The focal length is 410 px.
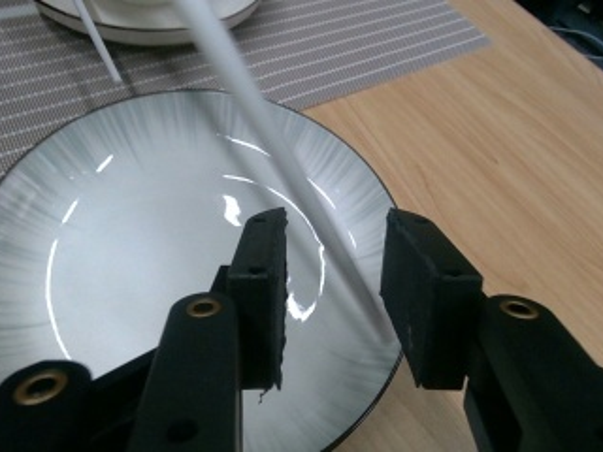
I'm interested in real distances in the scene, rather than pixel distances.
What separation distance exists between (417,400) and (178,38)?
0.807 feet

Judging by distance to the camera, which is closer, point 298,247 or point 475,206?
point 298,247

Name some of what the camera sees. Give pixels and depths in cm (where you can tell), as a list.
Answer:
- thin white stick (98,48): 21.8 cm
- white bowl (142,19)
- plate (85,234): 18.6 cm

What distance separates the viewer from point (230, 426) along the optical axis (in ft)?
0.157

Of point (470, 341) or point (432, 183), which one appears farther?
point (432, 183)

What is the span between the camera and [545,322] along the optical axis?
6.6cm

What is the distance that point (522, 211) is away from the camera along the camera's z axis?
266 millimetres

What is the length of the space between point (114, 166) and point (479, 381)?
0.187m

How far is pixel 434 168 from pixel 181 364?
0.243 metres

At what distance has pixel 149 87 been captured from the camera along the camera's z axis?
259 mm

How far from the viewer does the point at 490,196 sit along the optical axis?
0.266m

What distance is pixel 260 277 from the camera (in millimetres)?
74

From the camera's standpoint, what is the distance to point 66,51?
0.857ft

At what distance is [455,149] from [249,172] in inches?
5.87

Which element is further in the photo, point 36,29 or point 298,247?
point 36,29

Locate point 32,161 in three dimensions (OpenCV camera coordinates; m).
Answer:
(-0.116, -0.028, 0.174)

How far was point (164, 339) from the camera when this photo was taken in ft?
0.206

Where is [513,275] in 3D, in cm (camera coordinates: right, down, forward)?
(12.3, 2.9, 23.8)
